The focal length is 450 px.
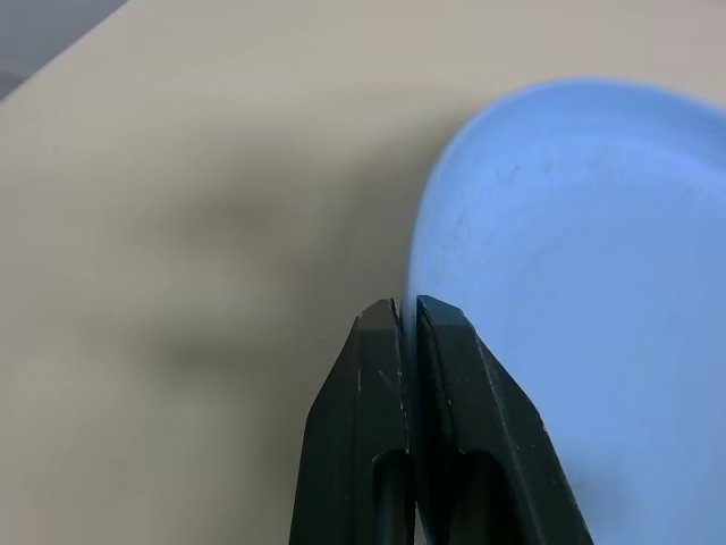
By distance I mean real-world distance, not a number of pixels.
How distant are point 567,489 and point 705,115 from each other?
0.157 m

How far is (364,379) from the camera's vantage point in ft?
0.227

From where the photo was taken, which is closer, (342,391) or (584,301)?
(342,391)

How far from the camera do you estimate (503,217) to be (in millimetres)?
134

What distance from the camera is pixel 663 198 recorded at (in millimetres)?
155

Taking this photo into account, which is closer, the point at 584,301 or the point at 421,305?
the point at 421,305

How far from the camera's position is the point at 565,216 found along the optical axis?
0.141m

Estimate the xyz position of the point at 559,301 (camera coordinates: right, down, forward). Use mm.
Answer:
(56, 8, 128)

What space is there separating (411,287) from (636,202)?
3.74 inches

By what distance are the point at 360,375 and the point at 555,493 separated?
3.1 centimetres

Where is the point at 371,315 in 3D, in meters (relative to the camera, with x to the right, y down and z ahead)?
(0.002, 0.008, 0.084)

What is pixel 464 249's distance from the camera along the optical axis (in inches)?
4.94

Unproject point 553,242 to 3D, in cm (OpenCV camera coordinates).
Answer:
(5.8, -1.0, 13.6)

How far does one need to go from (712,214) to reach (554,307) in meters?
0.085

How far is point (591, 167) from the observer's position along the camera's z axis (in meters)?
0.149

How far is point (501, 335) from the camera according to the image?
12.0 centimetres

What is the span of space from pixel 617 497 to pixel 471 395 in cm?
6.3

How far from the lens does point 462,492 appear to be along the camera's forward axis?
0.201ft

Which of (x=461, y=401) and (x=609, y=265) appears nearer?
(x=461, y=401)

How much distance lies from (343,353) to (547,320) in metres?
0.073

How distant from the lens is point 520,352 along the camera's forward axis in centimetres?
11.9
